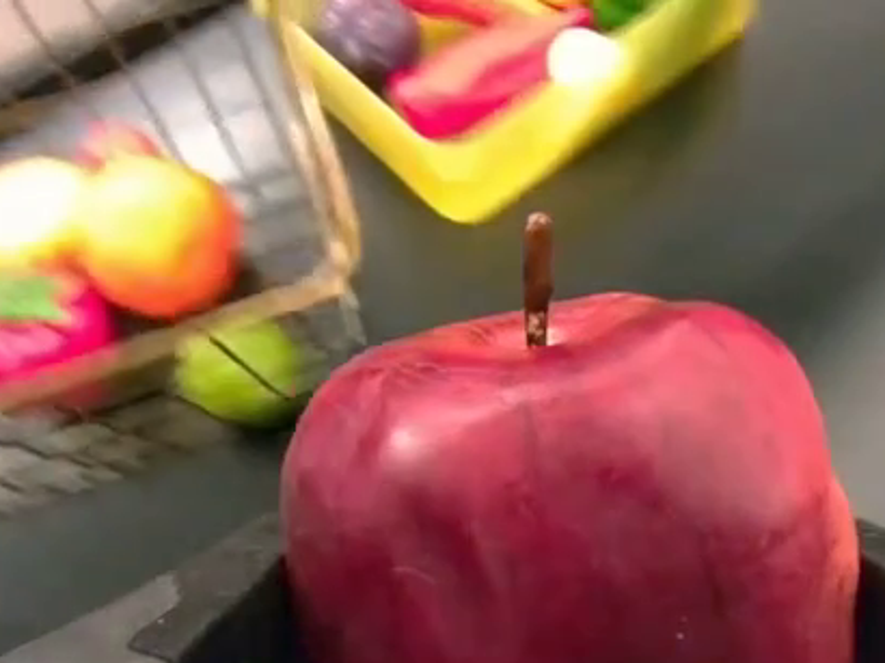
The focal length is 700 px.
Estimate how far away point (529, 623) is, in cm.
7.1
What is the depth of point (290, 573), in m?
0.081
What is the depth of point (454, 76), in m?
0.380
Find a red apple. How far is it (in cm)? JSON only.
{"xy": [570, 543], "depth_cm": 7.0}
